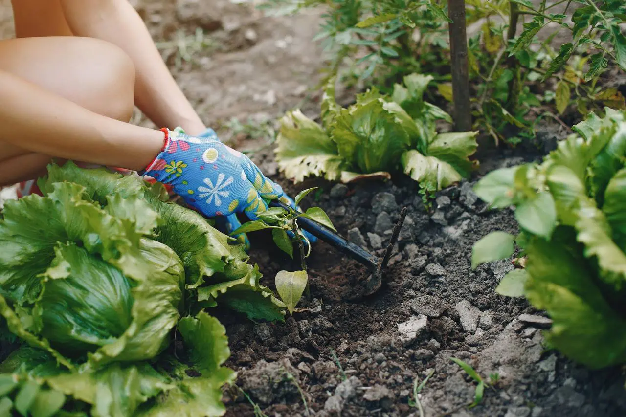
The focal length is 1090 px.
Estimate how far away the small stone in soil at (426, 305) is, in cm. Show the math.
Edges: (410, 300), (443, 311)
True size ≈ 4.2 cm
Size in pixels = √((443 − 410)² + (311 − 300)²) = 35 px
Distance from the camera = focal length × true size ÷ size in pixels = 1090 × 4.2 ÷ 35 = 130.8 cm
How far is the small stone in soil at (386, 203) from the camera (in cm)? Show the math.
Edges: (370, 204), (397, 204)
True size ≈ 3.5 cm
Size in pixels = 397 − 370 = 27 px
Distance from the camera = focal length × true size ÷ size in pixels = 1090 × 3.5 ÷ 27 = 141.3 cm
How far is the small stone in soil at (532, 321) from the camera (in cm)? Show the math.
Edges: (518, 316), (551, 324)
True size ≈ 3.9 cm
Size in pixels = √((551 − 518)² + (324 − 316)²) = 34 px
Distance from the camera = focal length × true size ÷ size in pixels = 1090 × 3.9 ÷ 34 = 125.0 cm
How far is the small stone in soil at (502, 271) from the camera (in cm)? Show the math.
Edges: (493, 274), (513, 264)
True size ≈ 2.7 cm
Size in pixels = √((513 − 493)² + (274 − 264)²) = 22 px
Distance from the camera = focal length × true size ÷ size in pixels = 1090 × 2.7 ÷ 22 = 133.8 cm
